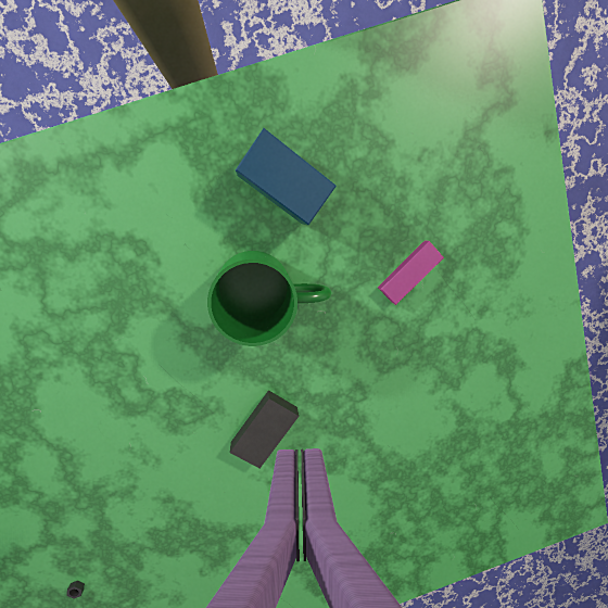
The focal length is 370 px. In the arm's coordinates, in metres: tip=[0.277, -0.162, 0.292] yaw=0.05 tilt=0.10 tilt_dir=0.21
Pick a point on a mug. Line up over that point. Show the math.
Mug: pixel (257, 299)
Where the gripper would land: (269, 293)
Offset right in the image ≈ -0.012 m
Offset up in the image ≈ -0.005 m
Image right, in the arm's axes = (cos(yaw), sin(yaw)) = (cos(0.05), sin(0.05)) = (0.999, 0.050)
Image up, in the arm's axes = (-sin(yaw), cos(yaw)) = (-0.050, 0.999)
Move = offset right * image right + offset up * image up = -0.012 * (0.999, 0.050) + (-0.005) * (-0.050, 0.999) = (-0.012, -0.006) m
Target = tip + move = (0.277, -0.162) + (-0.012, -0.006) = (0.265, -0.168) m
Length of the move = sqrt((-0.012)^2 + (-0.006)^2) = 0.013 m
Lined up before moving (within 0.02 m)? 0.013 < 0.02, so yes
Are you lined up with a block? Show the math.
Block: pixel (285, 178)
Where the gripper would land: (269, 293)
Offset right in the image ≈ 0.017 m
Offset up in the image ≈ 0.112 m
Image right, in the arm's axes = (cos(yaw), sin(yaw)) = (cos(0.05), sin(0.05)) = (0.999, 0.050)
Image up, in the arm's axes = (-sin(yaw), cos(yaw)) = (-0.050, 0.999)
Move = offset right * image right + offset up * image up = 0.017 * (0.999, 0.050) + 0.112 * (-0.050, 0.999) = (0.011, 0.113) m
Target = tip + move = (0.277, -0.162) + (0.011, 0.113) = (0.288, -0.049) m
Length of the move = sqrt(0.011^2 + 0.113^2) = 0.114 m
Lined up (within 0.02 m)? 0.114 >= 0.02, so no
